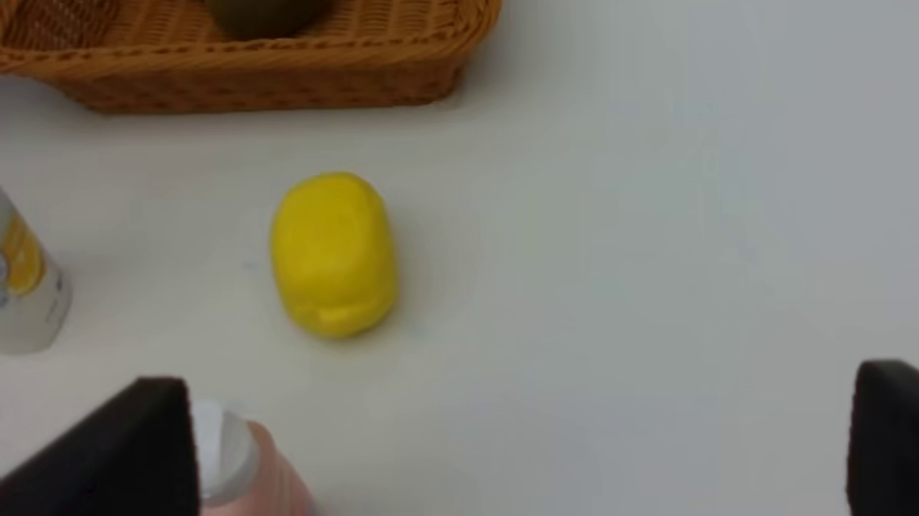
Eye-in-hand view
If I nudge the bottle near [257, 501] horizontally to increase its separation from the gripper, does it move left or right? left
If this image were spun half a turn, would the gripper appear right of the bottle near [257, 501]? no
